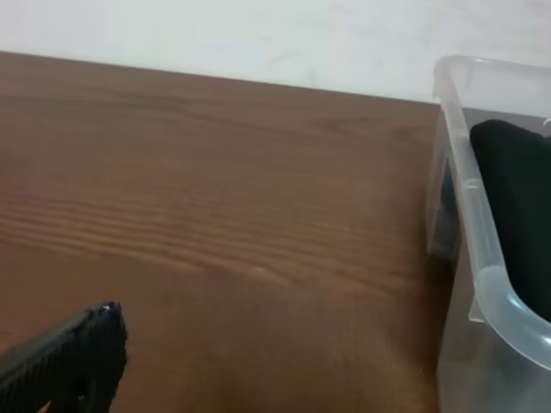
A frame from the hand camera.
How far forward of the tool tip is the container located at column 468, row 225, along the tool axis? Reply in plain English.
Approximately 8.0 cm.
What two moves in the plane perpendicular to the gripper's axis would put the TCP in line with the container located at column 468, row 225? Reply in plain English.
Move 5.5 cm right and 2.9 cm down.
